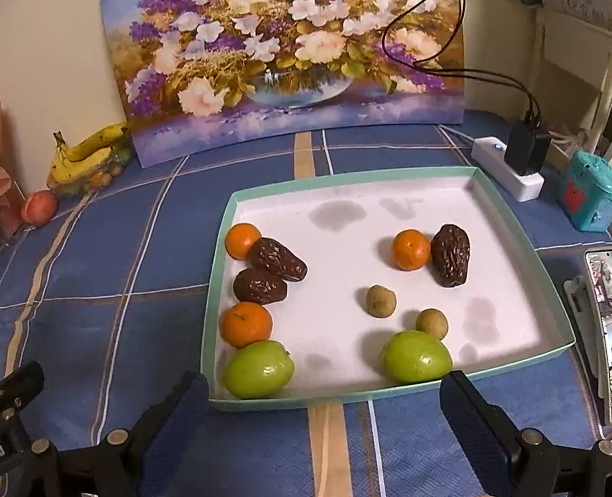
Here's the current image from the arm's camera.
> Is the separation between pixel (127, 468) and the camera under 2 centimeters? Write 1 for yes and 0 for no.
0
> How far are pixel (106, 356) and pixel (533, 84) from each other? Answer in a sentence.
distance from pixel (106, 356) to pixel (533, 84) is roughly 84 centimeters
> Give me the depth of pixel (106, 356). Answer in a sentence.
The estimated depth of pixel (106, 356) from the camera is 24 centimeters.
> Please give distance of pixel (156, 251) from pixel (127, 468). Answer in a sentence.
A string stretched from pixel (156, 251) to pixel (127, 468) would measure 32 centimeters.
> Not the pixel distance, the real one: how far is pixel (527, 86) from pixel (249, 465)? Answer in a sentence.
The distance separating pixel (527, 86) and pixel (249, 465) is roughly 77 centimeters.
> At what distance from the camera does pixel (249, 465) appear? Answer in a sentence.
In this image, the depth of pixel (249, 465) is roughly 17 centimeters.
